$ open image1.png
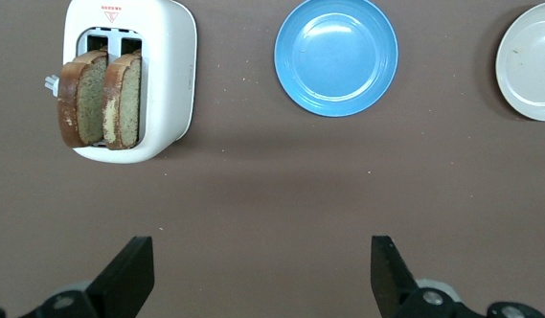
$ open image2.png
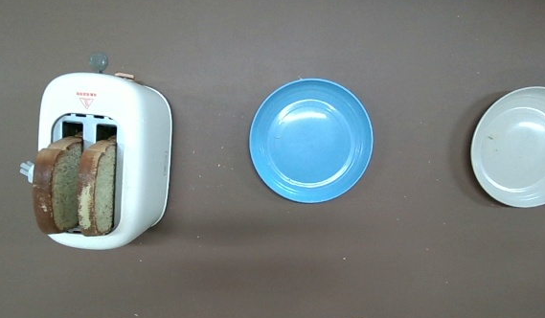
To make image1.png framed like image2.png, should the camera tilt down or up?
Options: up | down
up
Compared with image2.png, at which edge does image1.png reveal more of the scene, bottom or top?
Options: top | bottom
bottom
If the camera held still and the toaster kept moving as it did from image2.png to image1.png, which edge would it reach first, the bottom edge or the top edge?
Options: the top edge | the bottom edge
the top edge
